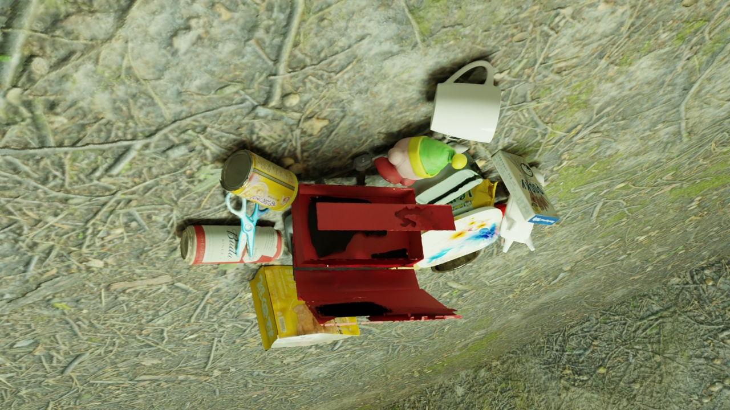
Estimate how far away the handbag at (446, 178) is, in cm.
94.8
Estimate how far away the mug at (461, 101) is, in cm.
75.7
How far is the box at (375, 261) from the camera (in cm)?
80.5
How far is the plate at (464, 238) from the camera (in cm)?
106.8
